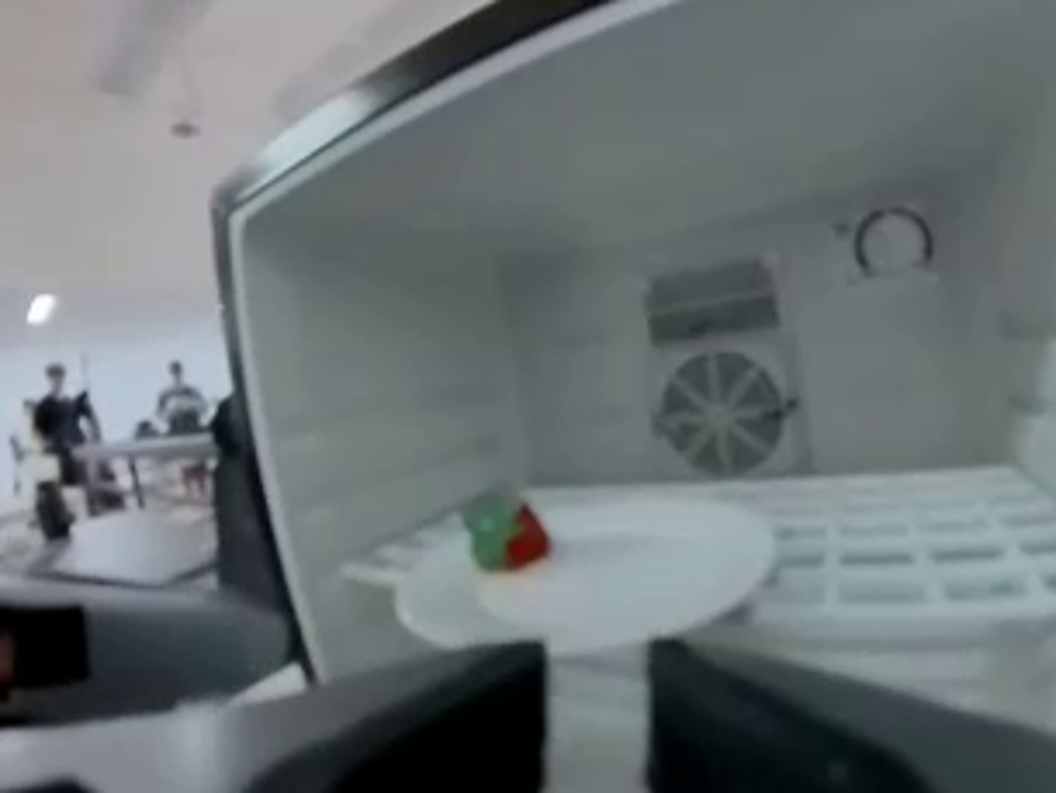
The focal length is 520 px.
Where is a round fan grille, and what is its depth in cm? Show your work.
Pixel: (721, 413)
Edges: (677, 367), (768, 458)
Apparent size = √((768 - 677)² + (458 - 367)²) = 129 px
Actual size ≈ 8.4 cm
Depth = focal length × actual size / apparent size = 520 × 8.4 / 129 = 33.9 cm
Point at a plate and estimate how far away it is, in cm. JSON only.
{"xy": [635, 569], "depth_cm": 19.6}
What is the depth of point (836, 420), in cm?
31.0
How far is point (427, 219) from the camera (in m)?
0.280
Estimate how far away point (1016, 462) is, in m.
0.235
